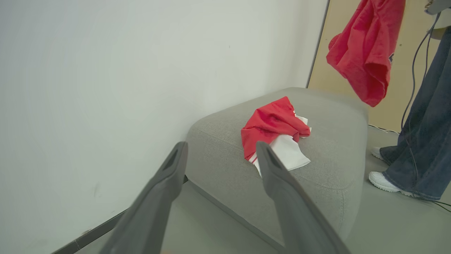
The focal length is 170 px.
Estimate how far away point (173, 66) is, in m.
0.534
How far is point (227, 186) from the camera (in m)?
0.515
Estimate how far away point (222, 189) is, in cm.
53.2
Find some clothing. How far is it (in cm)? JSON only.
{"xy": [401, 171], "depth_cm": 71.9}
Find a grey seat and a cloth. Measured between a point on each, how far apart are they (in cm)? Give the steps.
Grey seat: at (221, 173), depth ~ 52.2 cm
Cloth: at (276, 127), depth ~ 44.4 cm
Gap across the image ~ 20.2 cm
Depth gap = 52.2 - 44.4 = 7.8 cm
Straight-line distance = sqrt(gap across the image**2 + depth gap**2) = sqrt(20.2**2 + 7.8**2) = 21.7 cm
